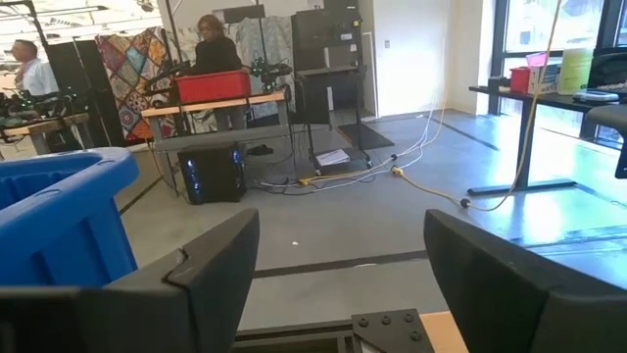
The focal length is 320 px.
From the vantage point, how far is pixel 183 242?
216.6cm

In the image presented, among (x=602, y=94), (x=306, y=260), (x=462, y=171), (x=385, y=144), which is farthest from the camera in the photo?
(x=385, y=144)

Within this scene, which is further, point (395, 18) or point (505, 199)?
point (395, 18)

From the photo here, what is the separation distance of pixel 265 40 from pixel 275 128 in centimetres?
108.9

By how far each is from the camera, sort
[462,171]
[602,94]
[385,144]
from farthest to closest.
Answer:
[385,144] → [462,171] → [602,94]

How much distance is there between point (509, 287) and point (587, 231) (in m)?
2.304

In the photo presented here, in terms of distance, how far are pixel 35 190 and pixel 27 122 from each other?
335.3 cm

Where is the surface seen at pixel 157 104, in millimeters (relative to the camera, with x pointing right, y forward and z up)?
(-1410, 2868, 639)

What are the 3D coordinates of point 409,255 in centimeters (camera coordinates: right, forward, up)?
(54.5, 177.4, -45.4)

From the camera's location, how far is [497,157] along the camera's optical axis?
301.0 centimetres

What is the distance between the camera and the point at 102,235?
7.48 inches

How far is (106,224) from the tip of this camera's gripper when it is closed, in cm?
16.3

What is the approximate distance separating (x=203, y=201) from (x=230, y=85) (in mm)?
1020

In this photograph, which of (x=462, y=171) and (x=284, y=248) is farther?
(x=462, y=171)

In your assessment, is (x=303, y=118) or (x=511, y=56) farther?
(x=511, y=56)

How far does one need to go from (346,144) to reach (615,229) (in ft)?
7.862

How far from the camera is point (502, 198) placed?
224.1 cm

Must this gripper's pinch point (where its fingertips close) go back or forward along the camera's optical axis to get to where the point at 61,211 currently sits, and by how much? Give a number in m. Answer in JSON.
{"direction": "forward", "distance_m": 0.039}

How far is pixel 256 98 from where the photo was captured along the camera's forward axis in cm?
264.6

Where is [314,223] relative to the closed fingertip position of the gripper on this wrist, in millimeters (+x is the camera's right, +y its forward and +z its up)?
(10, 2123, -322)

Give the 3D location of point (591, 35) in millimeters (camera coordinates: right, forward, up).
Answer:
(2720, 3050, 1350)

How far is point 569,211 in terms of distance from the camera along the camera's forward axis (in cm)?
200.2

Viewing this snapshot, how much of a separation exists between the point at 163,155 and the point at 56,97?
1208 mm

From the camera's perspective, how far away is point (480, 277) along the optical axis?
0.078 m

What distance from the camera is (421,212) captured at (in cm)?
220.9

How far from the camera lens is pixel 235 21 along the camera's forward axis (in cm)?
327.1

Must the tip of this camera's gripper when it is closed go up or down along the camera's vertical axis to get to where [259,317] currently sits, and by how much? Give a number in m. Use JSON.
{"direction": "down", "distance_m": 0.639}
